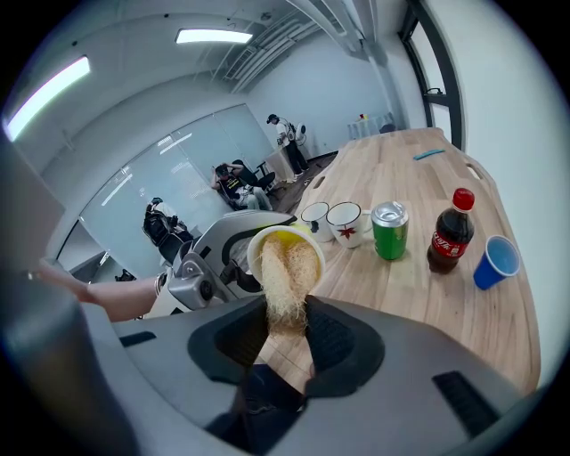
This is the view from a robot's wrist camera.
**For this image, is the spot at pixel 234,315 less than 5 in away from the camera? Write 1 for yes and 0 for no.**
1

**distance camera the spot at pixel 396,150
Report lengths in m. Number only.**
0.52

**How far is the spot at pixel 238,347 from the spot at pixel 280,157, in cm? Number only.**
334

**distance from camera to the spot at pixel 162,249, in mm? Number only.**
1368

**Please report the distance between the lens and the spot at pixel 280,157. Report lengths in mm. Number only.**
2901

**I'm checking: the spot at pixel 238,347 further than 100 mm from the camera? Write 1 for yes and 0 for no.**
0

